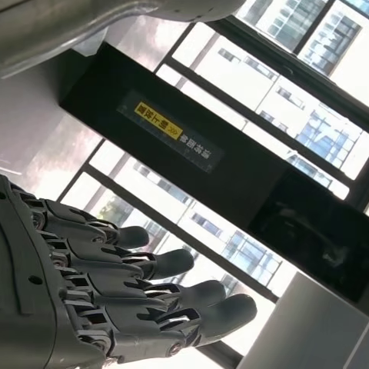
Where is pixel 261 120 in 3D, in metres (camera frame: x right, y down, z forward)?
(0.595, -0.500, 2.608)

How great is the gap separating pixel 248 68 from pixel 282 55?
280 mm

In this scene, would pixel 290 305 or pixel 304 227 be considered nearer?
pixel 304 227

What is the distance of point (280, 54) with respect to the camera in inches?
103.81

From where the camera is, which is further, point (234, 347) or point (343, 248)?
point (234, 347)

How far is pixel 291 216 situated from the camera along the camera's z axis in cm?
56.4

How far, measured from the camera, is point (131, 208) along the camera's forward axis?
7.839ft

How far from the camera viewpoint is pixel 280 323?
6.825ft

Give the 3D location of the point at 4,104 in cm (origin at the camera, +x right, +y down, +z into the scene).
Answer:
(-25.6, -11.4, 46.1)

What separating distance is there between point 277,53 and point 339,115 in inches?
26.92

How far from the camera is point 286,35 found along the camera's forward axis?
2.710m

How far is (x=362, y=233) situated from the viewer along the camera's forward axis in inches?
22.18

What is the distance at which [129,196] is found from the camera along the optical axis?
240.7cm

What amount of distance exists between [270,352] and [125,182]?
1.480 m

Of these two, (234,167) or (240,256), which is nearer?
(234,167)

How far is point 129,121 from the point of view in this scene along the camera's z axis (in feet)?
1.910

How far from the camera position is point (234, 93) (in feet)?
8.713

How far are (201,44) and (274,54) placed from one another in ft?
1.969

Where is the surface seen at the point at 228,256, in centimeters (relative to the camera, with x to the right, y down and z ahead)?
(30.7, 50.3, 232.1)

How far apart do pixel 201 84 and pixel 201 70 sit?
11.9cm

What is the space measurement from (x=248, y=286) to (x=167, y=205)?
0.791m
